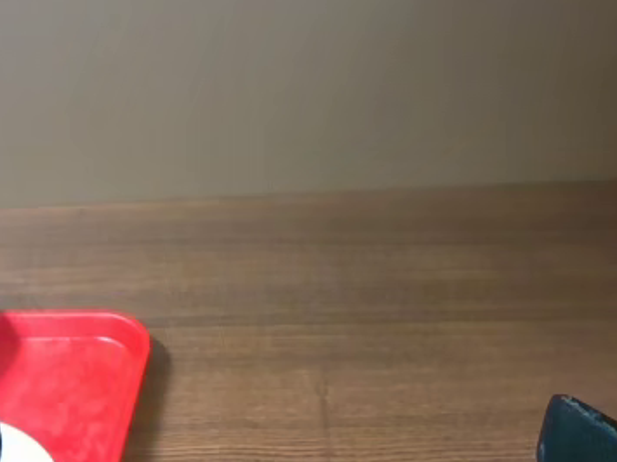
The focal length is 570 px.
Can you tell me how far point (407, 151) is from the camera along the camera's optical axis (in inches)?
24.39

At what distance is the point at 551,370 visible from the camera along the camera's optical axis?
380mm

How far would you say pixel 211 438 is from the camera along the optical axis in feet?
1.05

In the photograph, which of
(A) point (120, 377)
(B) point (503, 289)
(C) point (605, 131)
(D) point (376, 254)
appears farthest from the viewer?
(C) point (605, 131)

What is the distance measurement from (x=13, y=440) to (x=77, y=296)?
17.3 cm

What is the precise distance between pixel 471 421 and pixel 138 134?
418mm

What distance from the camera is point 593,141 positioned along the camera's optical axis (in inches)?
25.19

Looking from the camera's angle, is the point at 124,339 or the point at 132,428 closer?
the point at 132,428

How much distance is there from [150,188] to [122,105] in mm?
95

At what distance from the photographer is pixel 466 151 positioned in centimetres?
62.8

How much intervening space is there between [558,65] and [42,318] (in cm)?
54.5

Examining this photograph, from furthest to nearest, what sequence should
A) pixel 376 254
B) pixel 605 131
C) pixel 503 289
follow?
1. pixel 605 131
2. pixel 376 254
3. pixel 503 289

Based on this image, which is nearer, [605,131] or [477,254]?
[477,254]

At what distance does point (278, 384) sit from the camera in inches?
14.23

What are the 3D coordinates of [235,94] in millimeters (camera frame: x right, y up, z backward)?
(-75, 139, -568)

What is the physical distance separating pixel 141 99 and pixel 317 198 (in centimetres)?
21.1

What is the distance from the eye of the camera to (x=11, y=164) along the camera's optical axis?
573 mm

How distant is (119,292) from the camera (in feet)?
1.47

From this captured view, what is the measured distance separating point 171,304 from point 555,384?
274mm

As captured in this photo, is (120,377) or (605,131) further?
(605,131)

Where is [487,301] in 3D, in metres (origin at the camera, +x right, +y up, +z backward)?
(0.137, -0.054, -0.449)

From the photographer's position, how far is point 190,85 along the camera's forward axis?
21.95 inches

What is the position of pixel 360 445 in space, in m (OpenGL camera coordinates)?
(0.028, -0.120, -0.322)
